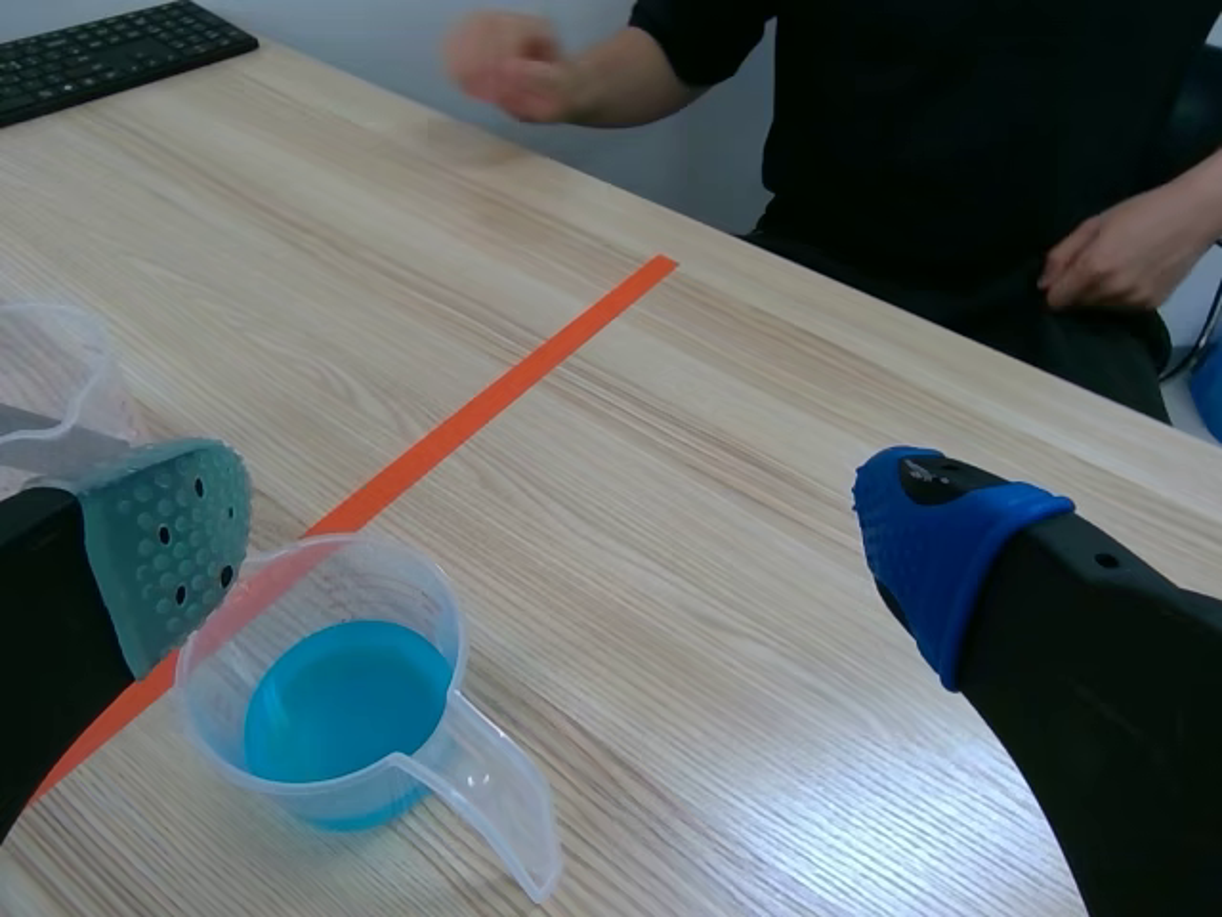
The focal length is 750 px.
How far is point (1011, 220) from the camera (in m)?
0.72
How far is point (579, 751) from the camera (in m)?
0.32
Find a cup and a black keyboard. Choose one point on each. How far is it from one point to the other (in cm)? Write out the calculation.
Cup: pixel (319, 682), depth ≈ 30.6 cm
Black keyboard: pixel (52, 71), depth ≈ 65.8 cm
Offset across the image ≈ 58.1 cm
Depth offset = 65.8 - 30.6 = 35.2 cm
Straight-line distance = √(offset across the image² + depth offset²) = √(58.1² + 35.2²) = 67.9 cm
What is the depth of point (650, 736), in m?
0.33
